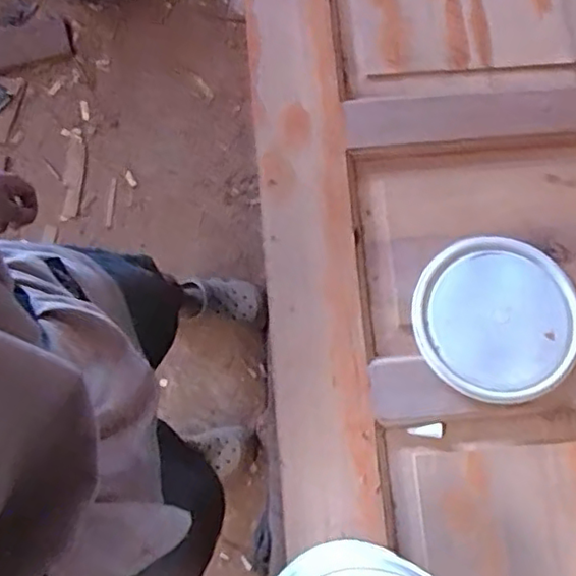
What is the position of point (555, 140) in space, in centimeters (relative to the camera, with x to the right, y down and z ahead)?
(31.2, -17.2, 74.7)

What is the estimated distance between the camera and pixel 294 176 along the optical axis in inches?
29.00

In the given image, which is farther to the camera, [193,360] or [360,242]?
[193,360]

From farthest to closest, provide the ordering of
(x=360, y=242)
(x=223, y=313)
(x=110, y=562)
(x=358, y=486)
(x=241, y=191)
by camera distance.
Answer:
(x=241, y=191)
(x=223, y=313)
(x=360, y=242)
(x=358, y=486)
(x=110, y=562)

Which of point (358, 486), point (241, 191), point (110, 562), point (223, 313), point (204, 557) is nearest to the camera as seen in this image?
point (110, 562)

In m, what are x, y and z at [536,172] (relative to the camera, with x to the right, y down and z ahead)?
(0.286, -0.133, 0.737)

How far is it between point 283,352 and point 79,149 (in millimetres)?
1209

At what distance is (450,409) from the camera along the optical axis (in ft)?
2.203

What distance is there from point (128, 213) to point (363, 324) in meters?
1.096

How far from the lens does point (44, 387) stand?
0.416m

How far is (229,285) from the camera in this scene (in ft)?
4.928

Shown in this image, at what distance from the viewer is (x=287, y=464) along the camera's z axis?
67.1 centimetres

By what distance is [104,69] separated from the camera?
68.67 inches

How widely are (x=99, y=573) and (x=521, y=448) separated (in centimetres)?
42.8

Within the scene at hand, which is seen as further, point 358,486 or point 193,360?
point 193,360

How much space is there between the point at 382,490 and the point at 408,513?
35 mm

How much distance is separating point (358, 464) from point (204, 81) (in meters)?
1.321

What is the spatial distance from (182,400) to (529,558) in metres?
1.007

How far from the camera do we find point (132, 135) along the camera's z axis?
1689mm

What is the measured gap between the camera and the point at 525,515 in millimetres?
663

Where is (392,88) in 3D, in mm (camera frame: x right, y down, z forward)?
(125, -240, 769)

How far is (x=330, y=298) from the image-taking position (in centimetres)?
70.4
